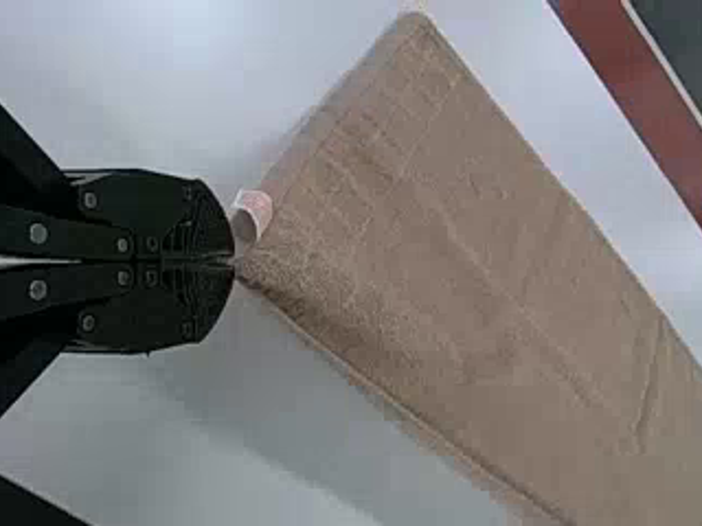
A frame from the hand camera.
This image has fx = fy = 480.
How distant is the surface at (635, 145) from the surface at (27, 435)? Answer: 63.2cm
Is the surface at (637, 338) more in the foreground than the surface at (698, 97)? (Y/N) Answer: Y
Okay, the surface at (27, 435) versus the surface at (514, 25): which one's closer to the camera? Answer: the surface at (27, 435)
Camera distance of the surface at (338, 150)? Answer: 32.8cm
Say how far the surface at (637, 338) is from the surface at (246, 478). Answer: 40.7cm
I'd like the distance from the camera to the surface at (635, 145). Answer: 55.1cm
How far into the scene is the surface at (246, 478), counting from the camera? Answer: 27.2cm
